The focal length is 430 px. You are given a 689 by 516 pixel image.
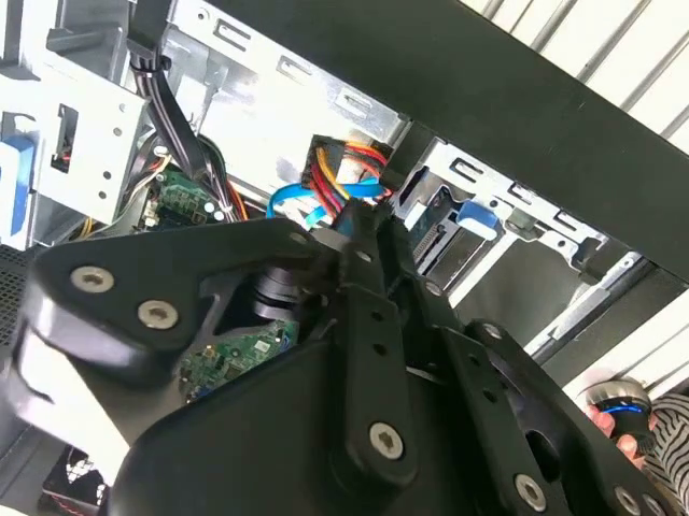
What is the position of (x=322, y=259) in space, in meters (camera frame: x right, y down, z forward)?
(-0.006, 0.001, 0.119)

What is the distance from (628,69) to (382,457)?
335 millimetres

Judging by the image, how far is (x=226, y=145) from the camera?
1.088 feet

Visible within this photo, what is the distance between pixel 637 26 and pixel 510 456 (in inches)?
12.50

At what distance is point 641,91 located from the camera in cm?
29.6

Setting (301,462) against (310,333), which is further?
(310,333)

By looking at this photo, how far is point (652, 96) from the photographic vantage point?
29.7 centimetres

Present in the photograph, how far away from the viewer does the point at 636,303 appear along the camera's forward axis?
6.78 inches

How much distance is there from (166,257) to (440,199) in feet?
0.428

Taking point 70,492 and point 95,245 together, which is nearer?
point 95,245

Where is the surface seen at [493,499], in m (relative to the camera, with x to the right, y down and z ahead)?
(0.024, 0.039, 0.066)

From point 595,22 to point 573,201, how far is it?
7.83 inches

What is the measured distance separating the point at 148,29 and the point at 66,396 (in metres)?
0.143

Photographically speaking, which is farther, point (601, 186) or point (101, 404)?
point (601, 186)

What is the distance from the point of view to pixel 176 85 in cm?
25.0

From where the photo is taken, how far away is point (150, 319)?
0.232 ft

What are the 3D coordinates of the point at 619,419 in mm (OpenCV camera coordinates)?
(273, 163, 416)

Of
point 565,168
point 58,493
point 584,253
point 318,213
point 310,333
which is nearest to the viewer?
point 310,333

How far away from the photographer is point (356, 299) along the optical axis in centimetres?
9.7

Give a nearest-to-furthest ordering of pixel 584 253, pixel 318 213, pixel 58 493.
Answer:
pixel 584 253 < pixel 318 213 < pixel 58 493

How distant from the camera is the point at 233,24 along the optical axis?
132 millimetres

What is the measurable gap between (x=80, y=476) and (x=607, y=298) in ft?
1.290

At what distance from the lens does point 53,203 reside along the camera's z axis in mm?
199
